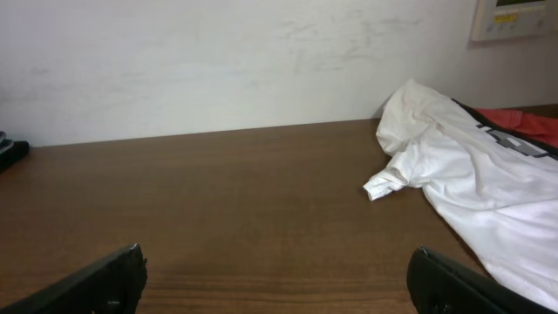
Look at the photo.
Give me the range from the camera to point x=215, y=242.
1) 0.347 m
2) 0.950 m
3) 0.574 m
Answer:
1
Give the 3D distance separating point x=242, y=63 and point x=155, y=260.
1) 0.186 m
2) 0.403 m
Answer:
2
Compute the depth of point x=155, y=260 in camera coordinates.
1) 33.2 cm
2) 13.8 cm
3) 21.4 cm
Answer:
1
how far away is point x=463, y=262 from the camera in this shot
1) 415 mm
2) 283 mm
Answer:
2
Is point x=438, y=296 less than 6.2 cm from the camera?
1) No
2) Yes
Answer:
1
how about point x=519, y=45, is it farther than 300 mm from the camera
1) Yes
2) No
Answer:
1
